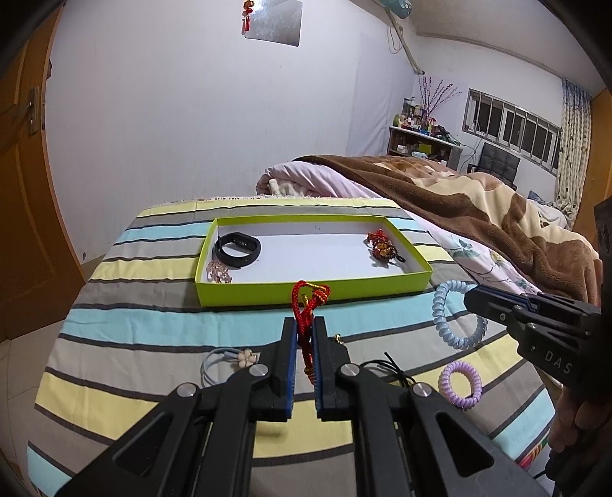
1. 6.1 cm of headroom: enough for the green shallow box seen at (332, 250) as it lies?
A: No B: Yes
B
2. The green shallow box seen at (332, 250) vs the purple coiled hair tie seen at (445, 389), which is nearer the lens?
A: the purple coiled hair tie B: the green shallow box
A
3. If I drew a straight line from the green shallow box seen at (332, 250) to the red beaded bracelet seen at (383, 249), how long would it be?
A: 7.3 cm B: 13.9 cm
A
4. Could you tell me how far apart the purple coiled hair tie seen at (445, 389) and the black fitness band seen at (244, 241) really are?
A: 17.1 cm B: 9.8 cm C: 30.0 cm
C
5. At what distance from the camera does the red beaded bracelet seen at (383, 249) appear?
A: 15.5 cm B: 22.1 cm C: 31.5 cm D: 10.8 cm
C
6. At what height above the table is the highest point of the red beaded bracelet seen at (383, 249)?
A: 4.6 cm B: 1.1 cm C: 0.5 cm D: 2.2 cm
D
